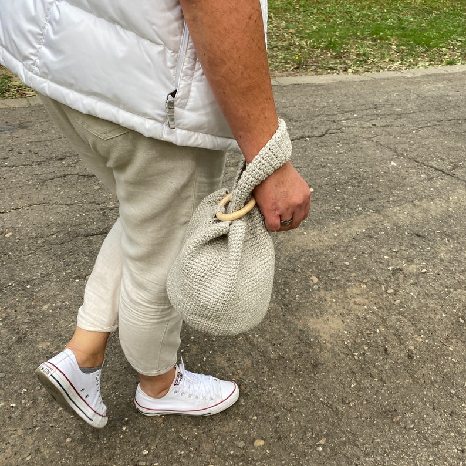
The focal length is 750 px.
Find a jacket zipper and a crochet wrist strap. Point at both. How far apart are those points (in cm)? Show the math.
Jacket zipper: pixel (178, 76), depth ≈ 134.6 cm
Crochet wrist strap: pixel (262, 165), depth ≈ 137.3 cm
Difference in the image plane ≈ 22.1 cm
Depth difference = 137.3 − 134.6 = 2.7 cm
Total distance = √(difference in the image plane² + depth difference²) = √(22.1² + 2.7²) = 22.3 cm
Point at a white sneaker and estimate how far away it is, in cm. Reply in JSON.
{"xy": [189, 396], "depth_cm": 189.6}
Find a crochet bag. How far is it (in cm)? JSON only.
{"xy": [228, 253], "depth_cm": 143.0}
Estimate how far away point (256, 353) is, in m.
2.121
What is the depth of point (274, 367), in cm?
207.7
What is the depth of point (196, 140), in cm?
139.4
